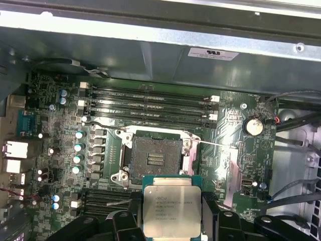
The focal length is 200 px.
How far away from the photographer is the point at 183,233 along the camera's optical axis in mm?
141

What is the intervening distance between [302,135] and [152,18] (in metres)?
0.269

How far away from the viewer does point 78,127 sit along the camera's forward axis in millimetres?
241

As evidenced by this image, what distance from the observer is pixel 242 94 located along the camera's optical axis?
0.242 metres

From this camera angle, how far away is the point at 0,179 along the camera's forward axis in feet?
0.691

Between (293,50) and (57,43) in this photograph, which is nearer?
(293,50)

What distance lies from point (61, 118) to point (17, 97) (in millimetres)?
50

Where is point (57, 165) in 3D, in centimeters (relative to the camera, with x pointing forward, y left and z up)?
(24.1, 12.6, -5.2)

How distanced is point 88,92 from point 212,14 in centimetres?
17.6

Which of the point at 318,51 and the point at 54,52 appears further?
the point at 54,52

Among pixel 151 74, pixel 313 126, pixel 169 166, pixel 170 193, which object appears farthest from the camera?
pixel 313 126

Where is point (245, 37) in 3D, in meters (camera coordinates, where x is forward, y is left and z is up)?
(0.091, -0.039, 0.039)

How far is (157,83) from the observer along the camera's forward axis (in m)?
0.242

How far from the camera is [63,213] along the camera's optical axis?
24.3cm

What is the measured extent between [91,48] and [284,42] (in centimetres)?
12.9

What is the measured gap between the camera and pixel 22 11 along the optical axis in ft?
0.291

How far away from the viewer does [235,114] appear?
9.57 inches

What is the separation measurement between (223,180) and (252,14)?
7.86 inches

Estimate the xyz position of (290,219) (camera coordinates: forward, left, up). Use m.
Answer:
(0.251, -0.166, -0.125)

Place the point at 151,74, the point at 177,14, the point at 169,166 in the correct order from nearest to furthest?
the point at 177,14 → the point at 151,74 → the point at 169,166

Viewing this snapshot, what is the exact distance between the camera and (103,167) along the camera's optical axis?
9.53 inches

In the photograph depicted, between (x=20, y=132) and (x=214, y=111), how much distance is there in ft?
0.751

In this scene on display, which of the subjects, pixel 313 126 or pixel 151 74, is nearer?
pixel 151 74
